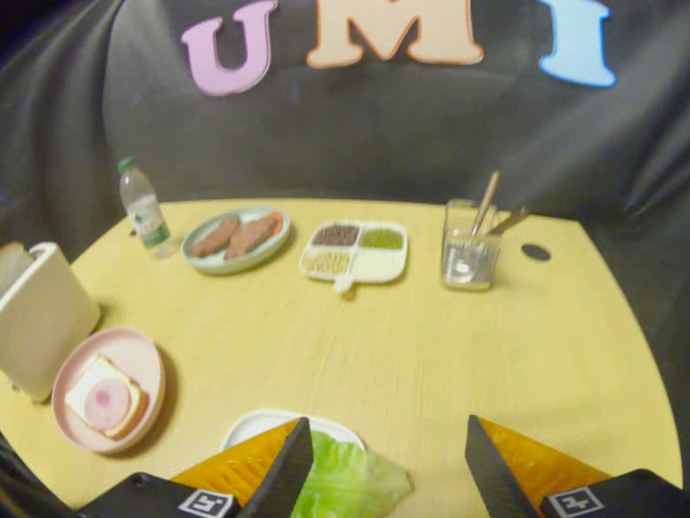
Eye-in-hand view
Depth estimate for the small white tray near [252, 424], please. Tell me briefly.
Approximately 283 mm.

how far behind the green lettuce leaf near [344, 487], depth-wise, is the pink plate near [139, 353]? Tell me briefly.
About 157 mm.

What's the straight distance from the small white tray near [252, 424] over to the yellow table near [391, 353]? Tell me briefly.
Around 184 mm.

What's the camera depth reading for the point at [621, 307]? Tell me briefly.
Looks like 386 mm.

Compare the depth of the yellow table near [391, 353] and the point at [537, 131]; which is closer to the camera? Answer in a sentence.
That's the yellow table near [391, 353].

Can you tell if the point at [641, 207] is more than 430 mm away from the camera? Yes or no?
Yes

